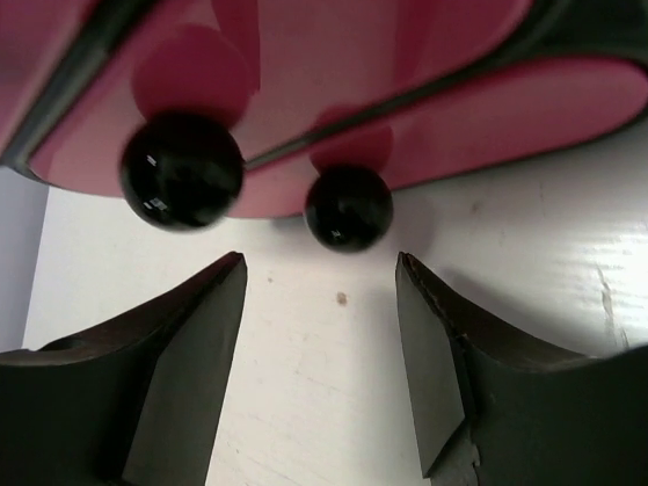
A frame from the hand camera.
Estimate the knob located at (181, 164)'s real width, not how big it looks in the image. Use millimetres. around 30 mm
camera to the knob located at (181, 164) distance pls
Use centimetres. around 10.8 cm
